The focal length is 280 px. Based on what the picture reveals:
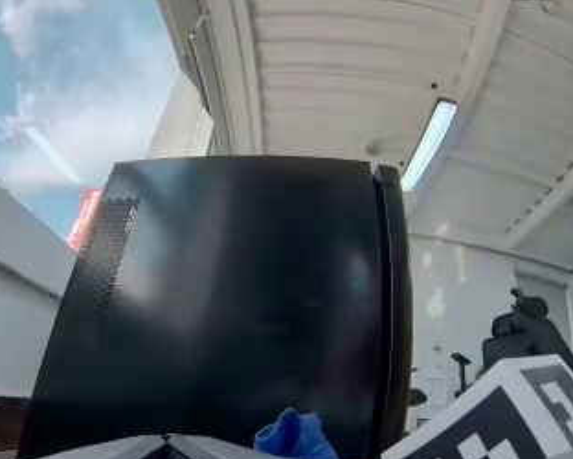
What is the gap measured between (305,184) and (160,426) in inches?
11.64

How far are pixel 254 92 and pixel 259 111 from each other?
0.247m

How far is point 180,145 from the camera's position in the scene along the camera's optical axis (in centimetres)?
211.5

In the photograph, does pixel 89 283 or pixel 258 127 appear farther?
pixel 258 127

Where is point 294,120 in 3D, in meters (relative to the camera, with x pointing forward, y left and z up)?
(3.151, -0.129, 1.158)

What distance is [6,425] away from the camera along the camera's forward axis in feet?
0.665

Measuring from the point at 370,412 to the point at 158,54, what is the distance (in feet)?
6.373

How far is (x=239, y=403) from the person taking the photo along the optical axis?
0.208m

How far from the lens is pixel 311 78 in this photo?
108.08 inches

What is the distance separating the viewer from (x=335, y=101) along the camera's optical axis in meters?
2.960

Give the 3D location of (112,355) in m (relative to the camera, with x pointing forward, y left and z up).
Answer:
(0.215, 0.163, -0.120)

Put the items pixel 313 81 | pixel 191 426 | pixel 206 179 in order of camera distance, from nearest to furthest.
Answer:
pixel 191 426 < pixel 206 179 < pixel 313 81

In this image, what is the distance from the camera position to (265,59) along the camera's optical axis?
257.4cm

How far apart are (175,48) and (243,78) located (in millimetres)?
927

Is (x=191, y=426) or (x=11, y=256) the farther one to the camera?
(x=11, y=256)

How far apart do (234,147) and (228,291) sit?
300.0cm

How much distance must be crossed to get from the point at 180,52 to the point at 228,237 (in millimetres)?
1854

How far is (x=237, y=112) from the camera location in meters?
2.707

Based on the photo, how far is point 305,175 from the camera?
347mm

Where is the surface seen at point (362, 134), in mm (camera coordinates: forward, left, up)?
(3285, -848, 1020)

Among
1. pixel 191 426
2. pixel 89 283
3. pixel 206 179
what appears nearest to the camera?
pixel 191 426

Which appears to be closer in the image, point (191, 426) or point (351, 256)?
point (191, 426)

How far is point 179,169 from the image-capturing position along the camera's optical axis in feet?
1.144
